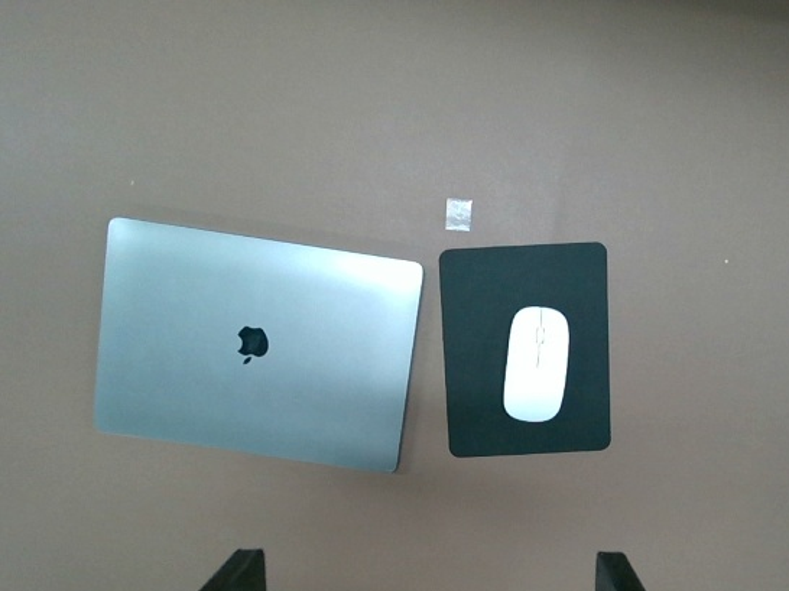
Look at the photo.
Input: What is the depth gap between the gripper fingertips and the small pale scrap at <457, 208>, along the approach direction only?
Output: Roughly 0.391 m
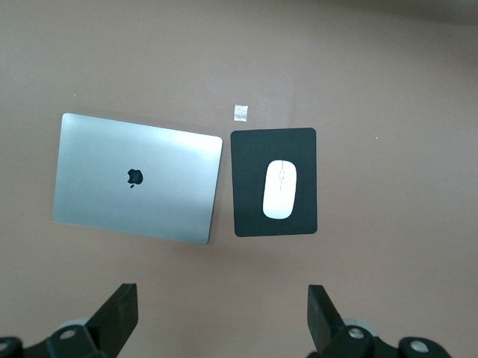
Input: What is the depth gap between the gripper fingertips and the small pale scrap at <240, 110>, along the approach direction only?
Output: Roughly 0.399 m
